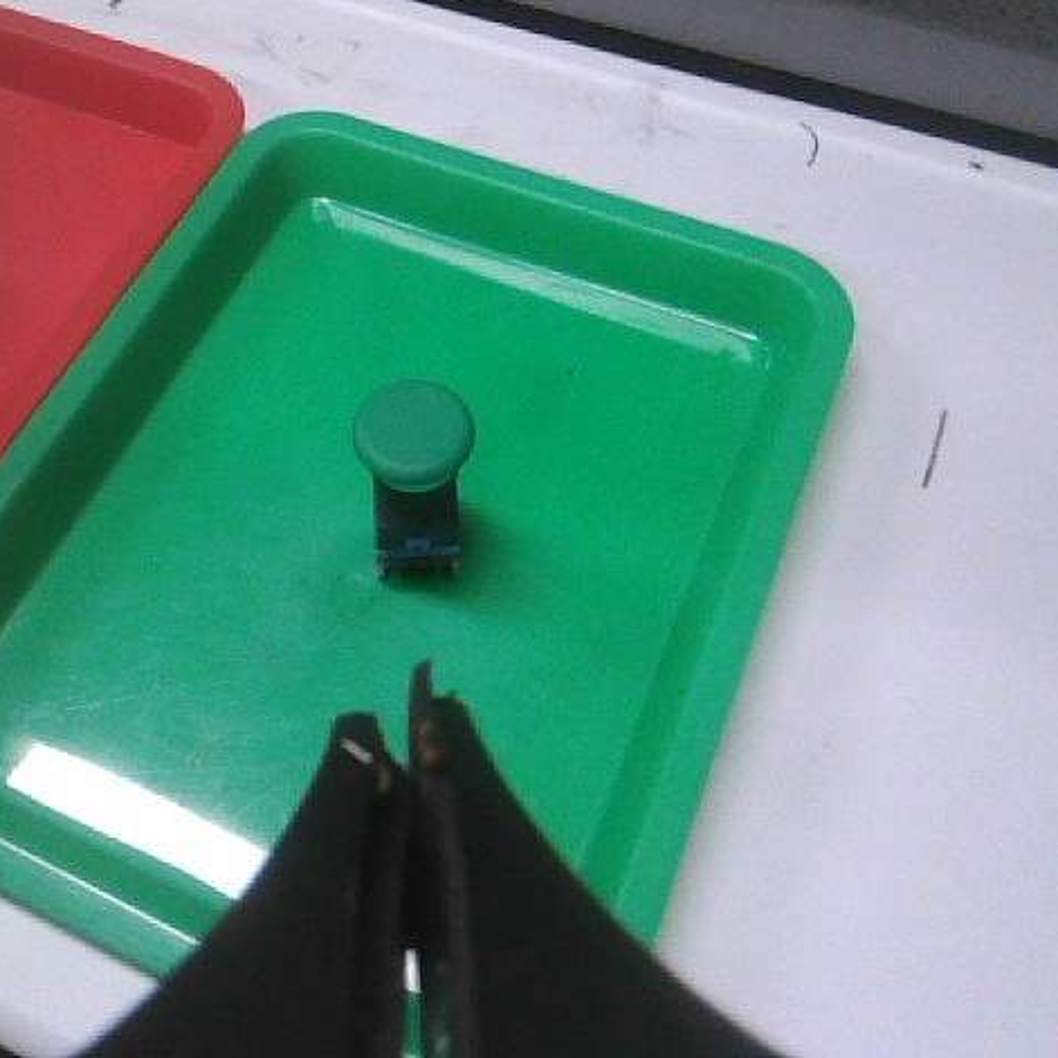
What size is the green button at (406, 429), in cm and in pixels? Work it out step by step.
Real size ~ 3.6 cm
Edges: (365, 402), (458, 464)
Size in pixels = sqrt((458 - 365)**2 + (464 - 402)**2) = 112 px
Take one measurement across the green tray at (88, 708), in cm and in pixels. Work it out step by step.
Real size ~ 25.7 cm
Edges: (6, 456), (731, 696)
Size in pixels = sqrt((731 - 6)**2 + (696 - 456)**2) = 764 px
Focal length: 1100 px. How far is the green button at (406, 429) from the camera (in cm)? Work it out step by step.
Distance from the camera = focal length * real size / size in pixels = 1100 * 3.6 / 112 = 35.4 cm
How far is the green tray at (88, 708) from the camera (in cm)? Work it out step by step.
Distance from the camera = focal length * real size / size in pixels = 1100 * 25.7 / 764 = 37.0 cm
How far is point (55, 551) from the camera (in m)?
0.402
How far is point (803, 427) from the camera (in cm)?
38.9
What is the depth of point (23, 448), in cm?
39.4
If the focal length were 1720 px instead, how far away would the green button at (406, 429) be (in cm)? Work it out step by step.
Distance from the camera = focal length * real size / size in pixels = 1720 * 3.6 / 112 = 55.3 cm
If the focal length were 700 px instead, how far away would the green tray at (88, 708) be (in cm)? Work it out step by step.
Distance from the camera = focal length * real size / size in pixels = 700 * 25.7 / 764 = 23.5 cm
